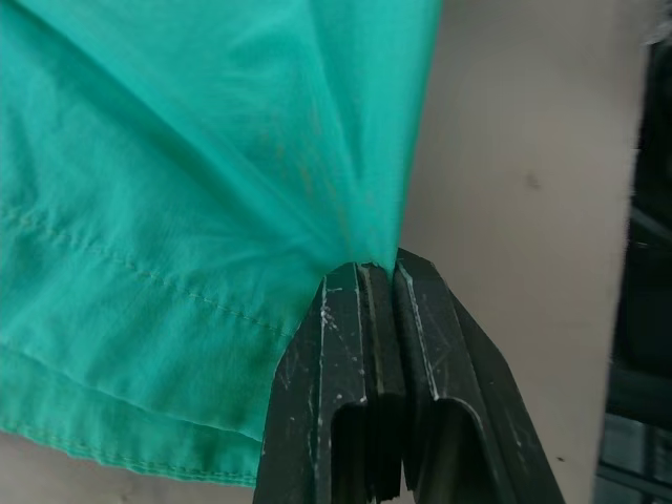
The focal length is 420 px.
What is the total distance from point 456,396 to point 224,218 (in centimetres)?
6.4

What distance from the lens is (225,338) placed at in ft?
0.293

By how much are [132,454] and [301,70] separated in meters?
0.094

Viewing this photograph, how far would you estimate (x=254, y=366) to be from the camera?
0.297 feet

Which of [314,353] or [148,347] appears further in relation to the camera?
[148,347]

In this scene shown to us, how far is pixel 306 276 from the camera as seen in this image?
9.6cm

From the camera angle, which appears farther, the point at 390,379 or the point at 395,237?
the point at 395,237

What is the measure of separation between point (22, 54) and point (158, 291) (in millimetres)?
60

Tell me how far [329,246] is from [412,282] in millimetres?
30

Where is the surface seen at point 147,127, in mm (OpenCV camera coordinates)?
(-43, -28, 94)

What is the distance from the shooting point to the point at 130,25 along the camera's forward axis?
9.9cm

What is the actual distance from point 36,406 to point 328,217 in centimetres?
7.1

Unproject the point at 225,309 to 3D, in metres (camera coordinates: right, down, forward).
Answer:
(-0.025, 0.013, 0.090)

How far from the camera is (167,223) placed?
0.089 meters

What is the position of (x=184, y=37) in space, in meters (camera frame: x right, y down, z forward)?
(-0.039, -0.053, 0.103)

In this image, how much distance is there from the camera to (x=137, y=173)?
9.0 cm

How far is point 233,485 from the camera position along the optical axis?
8.7 cm

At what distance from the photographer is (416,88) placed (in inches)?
3.75

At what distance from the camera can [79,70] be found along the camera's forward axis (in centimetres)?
9.2

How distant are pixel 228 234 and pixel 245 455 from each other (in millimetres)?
48

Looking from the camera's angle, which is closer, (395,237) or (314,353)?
(314,353)
